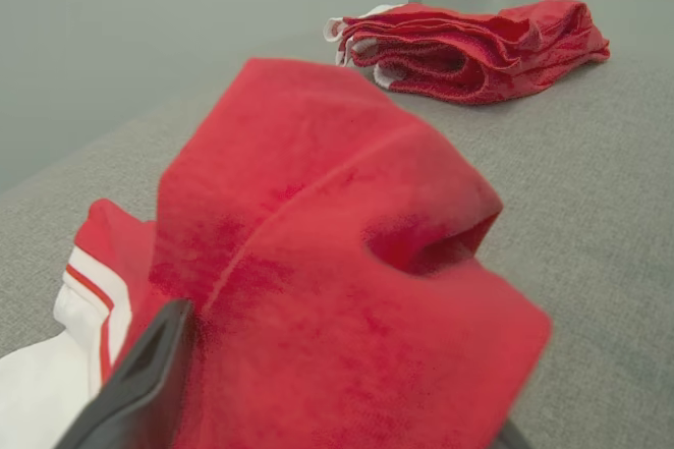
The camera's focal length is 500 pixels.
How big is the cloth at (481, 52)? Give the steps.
Real size ≈ 21.3 cm
Opposite edges: (336, 57), (608, 49)
Size in pixels = √((608 - 336)² + (57 - 49)²) = 272 px
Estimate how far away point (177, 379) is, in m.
0.082
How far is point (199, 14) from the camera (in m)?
0.789
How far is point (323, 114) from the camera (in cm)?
10.7
